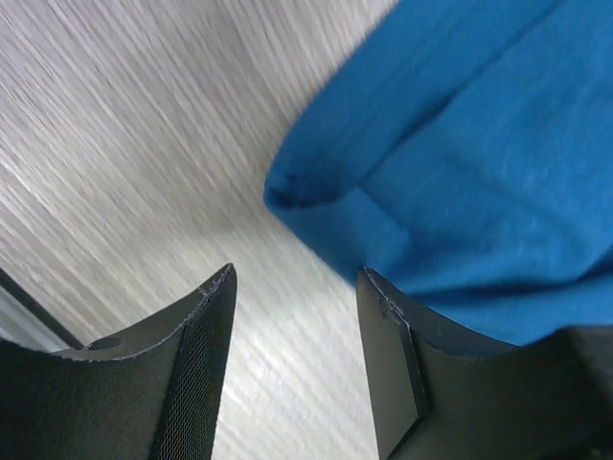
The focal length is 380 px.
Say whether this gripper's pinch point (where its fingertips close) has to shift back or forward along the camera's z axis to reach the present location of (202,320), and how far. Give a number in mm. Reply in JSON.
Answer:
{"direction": "back", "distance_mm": 53}

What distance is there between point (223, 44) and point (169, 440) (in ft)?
0.430

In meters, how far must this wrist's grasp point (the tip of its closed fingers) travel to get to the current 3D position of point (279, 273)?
0.031

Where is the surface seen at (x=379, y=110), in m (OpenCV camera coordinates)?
(0.030, -0.051, 0.158)

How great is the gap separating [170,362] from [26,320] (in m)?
0.134

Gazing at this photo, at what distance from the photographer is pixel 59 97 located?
5.41 inches

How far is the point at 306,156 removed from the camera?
0.518 feet

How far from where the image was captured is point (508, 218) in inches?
6.92

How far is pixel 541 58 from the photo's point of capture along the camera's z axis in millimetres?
160

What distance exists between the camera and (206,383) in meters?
0.100

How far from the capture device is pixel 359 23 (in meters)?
0.147

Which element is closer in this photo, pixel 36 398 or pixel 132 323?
pixel 36 398

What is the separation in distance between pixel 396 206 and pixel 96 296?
14.0 centimetres

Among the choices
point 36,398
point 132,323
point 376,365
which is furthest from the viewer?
point 132,323

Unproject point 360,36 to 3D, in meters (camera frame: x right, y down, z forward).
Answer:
(0.021, -0.078, 0.149)

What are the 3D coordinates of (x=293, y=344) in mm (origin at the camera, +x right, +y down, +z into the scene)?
(-7, 58, 194)

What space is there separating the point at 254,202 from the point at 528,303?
0.460 feet

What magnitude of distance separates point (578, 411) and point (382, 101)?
14.0cm

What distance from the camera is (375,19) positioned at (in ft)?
0.485

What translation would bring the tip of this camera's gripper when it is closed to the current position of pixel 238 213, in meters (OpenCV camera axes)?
(-0.027, -0.026, 0.016)

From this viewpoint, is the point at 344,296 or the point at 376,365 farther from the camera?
the point at 344,296

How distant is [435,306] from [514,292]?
0.042m

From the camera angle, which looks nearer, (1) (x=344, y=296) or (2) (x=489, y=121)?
(2) (x=489, y=121)

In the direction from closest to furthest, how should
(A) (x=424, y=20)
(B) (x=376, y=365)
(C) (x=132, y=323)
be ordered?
(B) (x=376, y=365), (A) (x=424, y=20), (C) (x=132, y=323)

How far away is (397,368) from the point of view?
0.089 meters

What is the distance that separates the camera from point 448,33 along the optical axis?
0.501 feet

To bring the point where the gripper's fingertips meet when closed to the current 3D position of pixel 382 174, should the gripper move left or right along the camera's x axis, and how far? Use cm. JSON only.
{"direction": "right", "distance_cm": 3.6}
